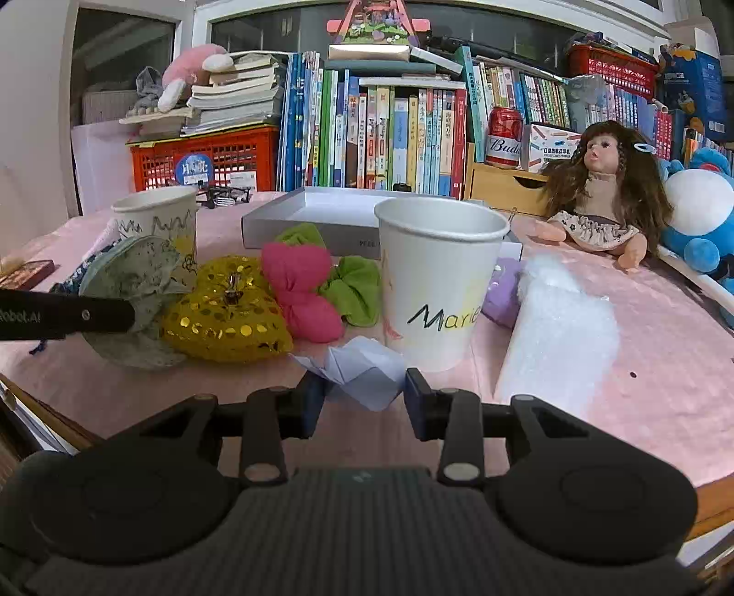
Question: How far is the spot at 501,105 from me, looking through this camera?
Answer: 581 mm

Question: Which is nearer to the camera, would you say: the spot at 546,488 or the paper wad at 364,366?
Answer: the spot at 546,488

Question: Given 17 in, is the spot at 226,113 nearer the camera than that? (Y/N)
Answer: N

